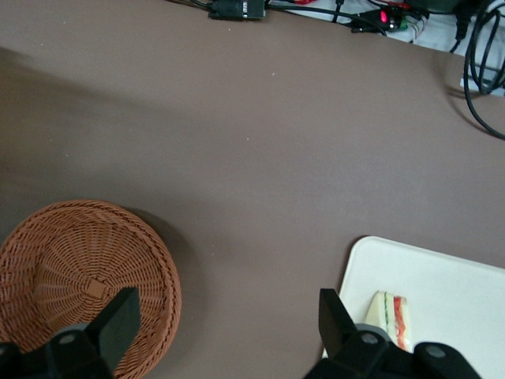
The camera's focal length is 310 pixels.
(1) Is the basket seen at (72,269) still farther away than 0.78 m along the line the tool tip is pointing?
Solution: no
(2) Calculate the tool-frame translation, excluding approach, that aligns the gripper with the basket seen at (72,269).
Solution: You'd move 11.1 in to the left and 4.9 in down.
